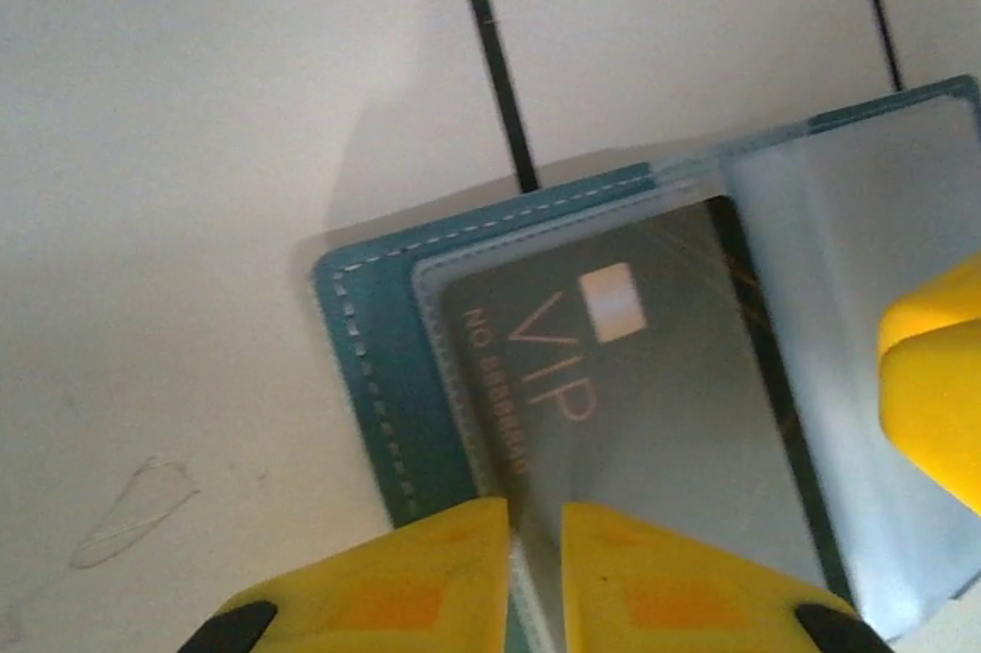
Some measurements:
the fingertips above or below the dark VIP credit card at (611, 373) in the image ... below
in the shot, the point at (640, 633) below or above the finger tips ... below
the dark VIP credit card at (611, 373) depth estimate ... 0.104 m
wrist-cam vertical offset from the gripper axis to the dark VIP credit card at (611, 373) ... 0.015 m up
